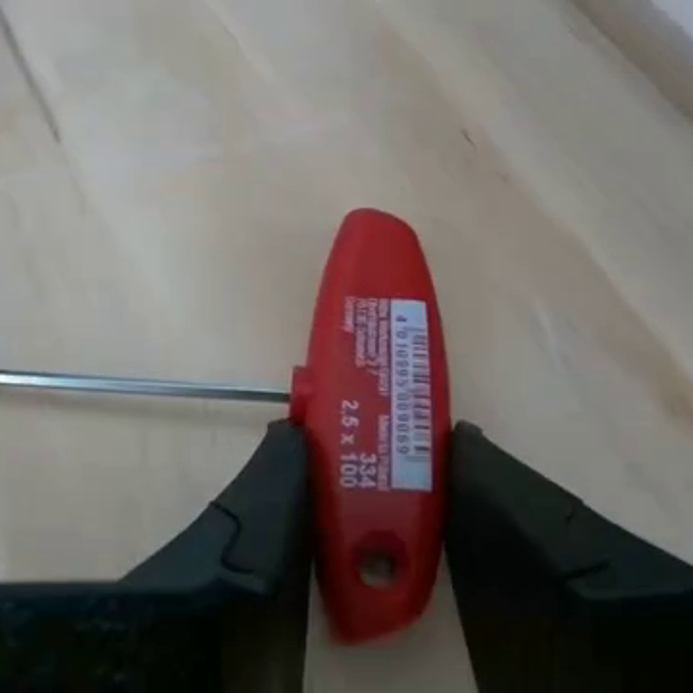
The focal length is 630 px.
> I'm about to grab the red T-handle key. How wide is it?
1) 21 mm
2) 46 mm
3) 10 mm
1
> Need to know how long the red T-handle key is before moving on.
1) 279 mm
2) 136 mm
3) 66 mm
3
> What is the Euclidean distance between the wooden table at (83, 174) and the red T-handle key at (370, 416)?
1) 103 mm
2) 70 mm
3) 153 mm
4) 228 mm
2
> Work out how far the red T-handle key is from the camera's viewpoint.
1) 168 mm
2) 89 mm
2
